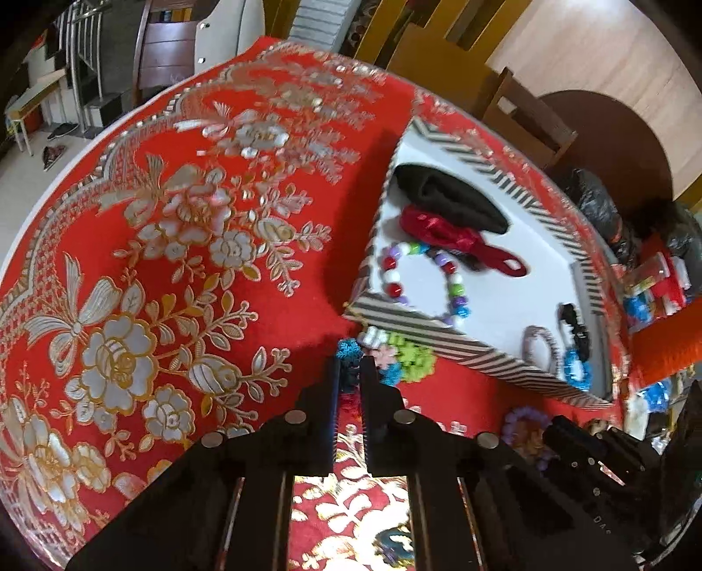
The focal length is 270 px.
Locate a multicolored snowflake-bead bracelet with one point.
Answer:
[386,356]

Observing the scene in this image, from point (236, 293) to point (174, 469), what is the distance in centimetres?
10.1

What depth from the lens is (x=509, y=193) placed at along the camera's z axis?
269 millimetres

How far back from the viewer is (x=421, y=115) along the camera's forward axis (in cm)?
33.8

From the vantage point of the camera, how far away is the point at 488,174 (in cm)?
26.0

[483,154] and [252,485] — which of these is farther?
[483,154]

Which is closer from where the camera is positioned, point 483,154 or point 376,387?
point 376,387

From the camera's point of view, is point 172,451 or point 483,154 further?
point 483,154

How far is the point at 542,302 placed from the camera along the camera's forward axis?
0.770 feet

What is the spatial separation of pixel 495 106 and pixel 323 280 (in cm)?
92.2

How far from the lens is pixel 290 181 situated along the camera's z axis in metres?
0.184

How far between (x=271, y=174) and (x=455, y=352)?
0.576 ft

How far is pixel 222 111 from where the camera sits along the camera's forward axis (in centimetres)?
19.8

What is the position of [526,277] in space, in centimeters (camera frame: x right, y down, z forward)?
(18.3, -1.9, 24.0)

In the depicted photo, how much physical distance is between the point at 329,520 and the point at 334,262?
0.488 ft

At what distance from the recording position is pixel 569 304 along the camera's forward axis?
24.5 centimetres

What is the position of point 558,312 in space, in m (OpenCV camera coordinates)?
(0.239, 0.020, 0.244)

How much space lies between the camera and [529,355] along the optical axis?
195mm
